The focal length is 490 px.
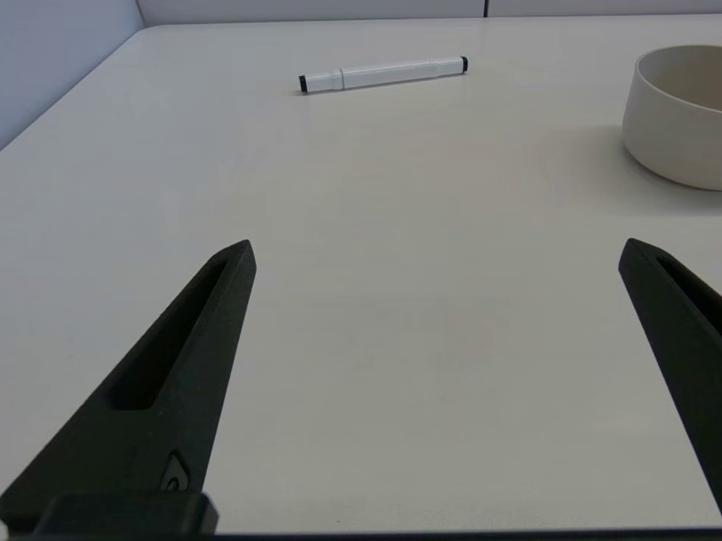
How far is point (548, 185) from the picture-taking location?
11.97 inches

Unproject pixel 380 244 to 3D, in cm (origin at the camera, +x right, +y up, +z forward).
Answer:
(1.1, 1.5, 27.3)

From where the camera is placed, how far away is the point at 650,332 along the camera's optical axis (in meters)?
0.100

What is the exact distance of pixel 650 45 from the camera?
475 mm

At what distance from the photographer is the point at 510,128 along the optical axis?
0.364m

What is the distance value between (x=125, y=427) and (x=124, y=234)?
0.255 m

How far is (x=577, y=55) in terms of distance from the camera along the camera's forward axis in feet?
1.515

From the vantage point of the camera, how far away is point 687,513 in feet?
0.502

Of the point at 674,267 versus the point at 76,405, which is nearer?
the point at 674,267

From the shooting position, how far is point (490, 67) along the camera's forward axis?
17.91 inches

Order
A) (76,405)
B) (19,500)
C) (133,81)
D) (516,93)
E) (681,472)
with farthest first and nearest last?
1. (133,81)
2. (516,93)
3. (76,405)
4. (681,472)
5. (19,500)

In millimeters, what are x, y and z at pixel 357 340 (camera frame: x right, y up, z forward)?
(-1, -32, 224)

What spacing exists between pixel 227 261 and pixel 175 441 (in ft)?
0.143

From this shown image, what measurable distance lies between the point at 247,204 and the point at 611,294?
21.9cm

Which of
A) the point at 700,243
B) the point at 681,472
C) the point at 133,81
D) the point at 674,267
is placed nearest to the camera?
the point at 674,267

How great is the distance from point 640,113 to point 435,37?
0.295 metres

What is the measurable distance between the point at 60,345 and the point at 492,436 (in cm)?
20.0

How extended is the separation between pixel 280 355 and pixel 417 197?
0.138 meters

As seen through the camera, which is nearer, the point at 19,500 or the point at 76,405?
the point at 19,500

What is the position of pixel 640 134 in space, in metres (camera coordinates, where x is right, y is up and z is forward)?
(0.181, 0.088, 0.298)

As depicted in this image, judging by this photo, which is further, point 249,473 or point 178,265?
point 178,265

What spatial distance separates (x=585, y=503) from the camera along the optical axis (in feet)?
0.524

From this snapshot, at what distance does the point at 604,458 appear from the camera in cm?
17.0
